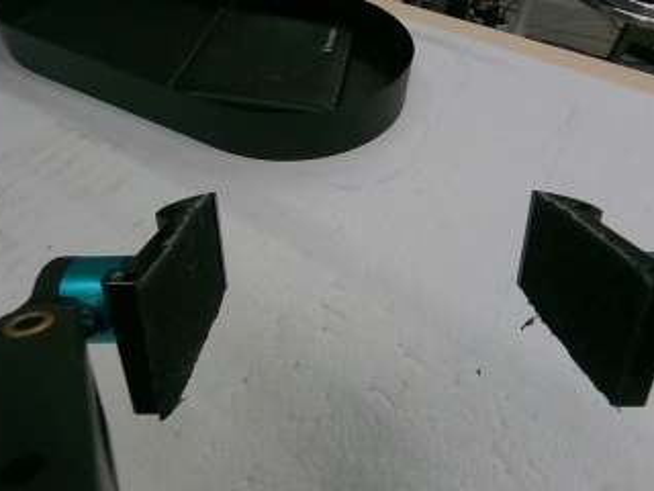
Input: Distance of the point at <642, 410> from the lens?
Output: 16 cm
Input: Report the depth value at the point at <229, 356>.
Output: 17 cm
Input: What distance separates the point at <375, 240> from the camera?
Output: 21 cm
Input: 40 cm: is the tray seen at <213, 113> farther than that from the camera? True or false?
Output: false
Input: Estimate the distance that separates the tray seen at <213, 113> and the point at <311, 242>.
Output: 9 cm
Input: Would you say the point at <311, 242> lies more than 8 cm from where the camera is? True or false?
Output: true
